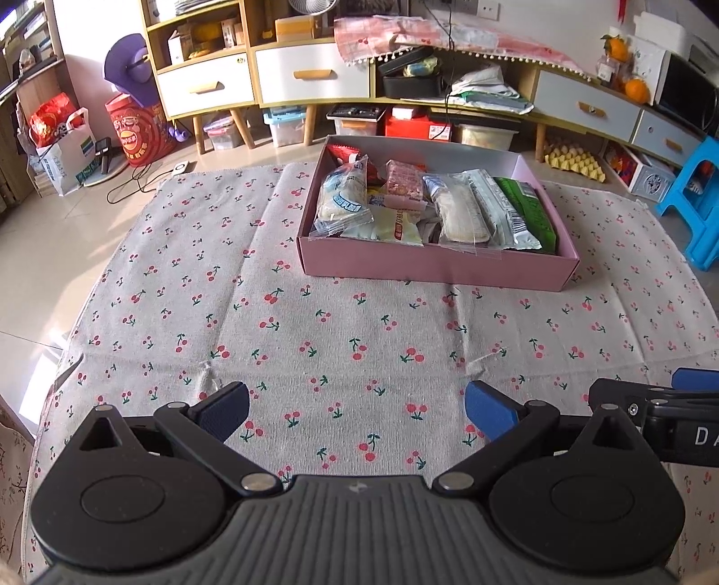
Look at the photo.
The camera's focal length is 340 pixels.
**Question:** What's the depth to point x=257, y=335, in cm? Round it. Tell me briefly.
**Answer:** From where the picture was taken, point x=257, y=335 is about 26 cm away.

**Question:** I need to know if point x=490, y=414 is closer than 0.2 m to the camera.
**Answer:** Yes

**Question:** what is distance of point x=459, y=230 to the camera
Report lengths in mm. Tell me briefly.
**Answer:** The distance between the lens and point x=459, y=230 is 255 mm.

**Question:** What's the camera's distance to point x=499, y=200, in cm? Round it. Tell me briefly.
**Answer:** The distance between the lens and point x=499, y=200 is 29 cm.

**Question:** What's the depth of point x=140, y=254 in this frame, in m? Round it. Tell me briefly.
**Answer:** Relative to the camera, point x=140, y=254 sits at a depth of 0.33 m.

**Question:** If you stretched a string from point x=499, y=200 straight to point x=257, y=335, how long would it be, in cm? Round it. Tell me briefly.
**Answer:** The direct distance between point x=499, y=200 and point x=257, y=335 works out to 25 cm.

